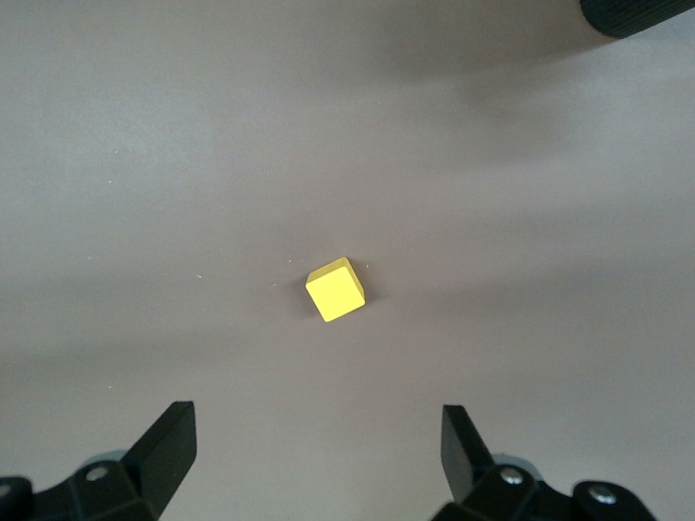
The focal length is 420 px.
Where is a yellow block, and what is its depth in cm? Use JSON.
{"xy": [333, 287], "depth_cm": 45.2}
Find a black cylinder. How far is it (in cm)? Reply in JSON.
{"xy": [619, 18], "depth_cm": 40.0}
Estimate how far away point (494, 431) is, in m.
0.55
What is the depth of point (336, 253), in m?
0.49
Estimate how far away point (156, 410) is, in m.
0.54
